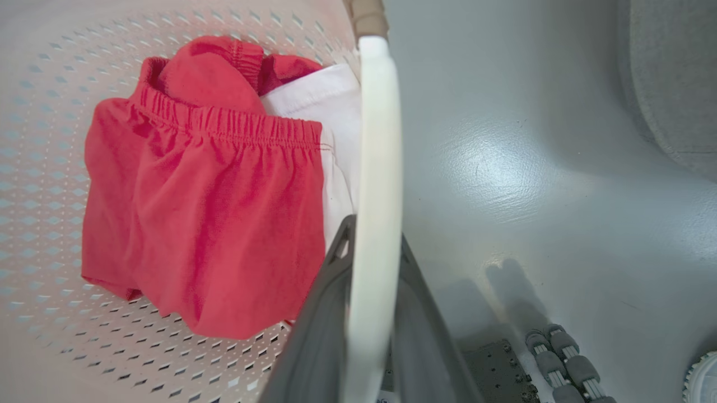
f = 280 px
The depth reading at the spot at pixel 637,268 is 0.290 m.
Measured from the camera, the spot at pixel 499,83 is 0.297 m away.
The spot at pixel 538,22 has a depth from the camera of 0.276 m.
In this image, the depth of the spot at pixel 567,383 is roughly 0.218 m.
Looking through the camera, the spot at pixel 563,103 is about 0.285 m away.
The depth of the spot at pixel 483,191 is 0.322 m.
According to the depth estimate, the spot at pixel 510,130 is 0.304 m from the camera.
